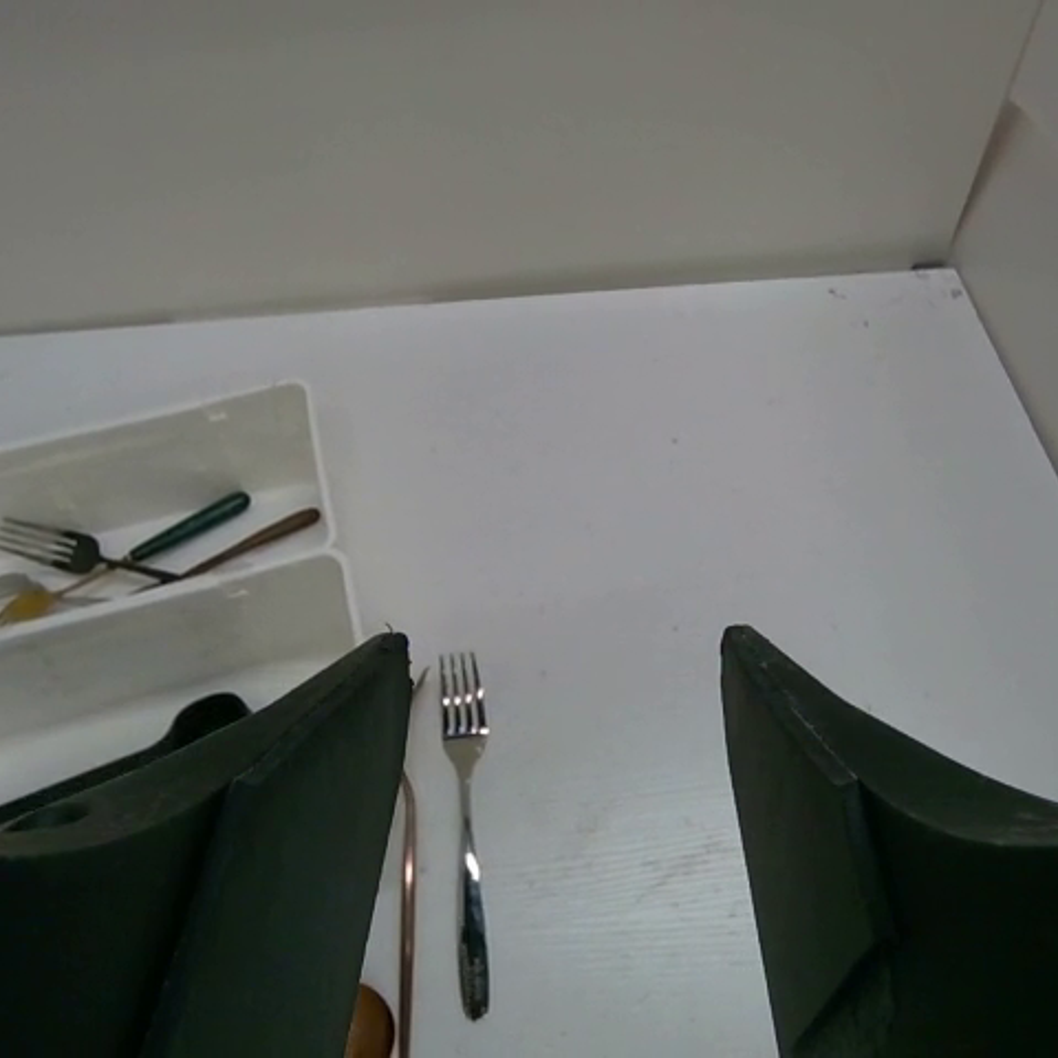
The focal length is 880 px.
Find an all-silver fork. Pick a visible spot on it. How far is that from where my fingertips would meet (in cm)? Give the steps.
Where the fingertips would meet: at (564, 648), depth ≈ 14.9 cm
All-silver fork: at (461, 684), depth ≈ 52.0 cm
Forward = object depth - fingertip depth = 52.0 - 14.9 = 37.1 cm
Right of the fingertips ≈ -7.4 cm
Down from the fingertips ≈ 7.0 cm
Straight-line distance = √(forward² + right² + down²) = √(37.1² + (-7.4)² + 7.0²) = 38.5 cm
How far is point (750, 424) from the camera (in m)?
0.64
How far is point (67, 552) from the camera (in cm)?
56.0
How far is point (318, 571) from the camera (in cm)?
47.2
